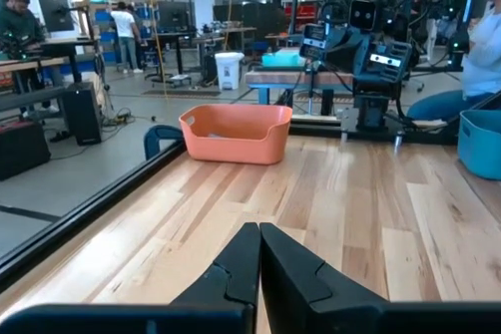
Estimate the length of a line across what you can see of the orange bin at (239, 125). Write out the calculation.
True span ≈ 18.8 cm
Opposite edges: (183, 130), (288, 135)
Apparent span = √((288 − 183)² + (135 − 130)²) = 105 px
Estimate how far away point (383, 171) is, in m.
0.543
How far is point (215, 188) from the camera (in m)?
0.512
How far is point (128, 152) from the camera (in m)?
3.199
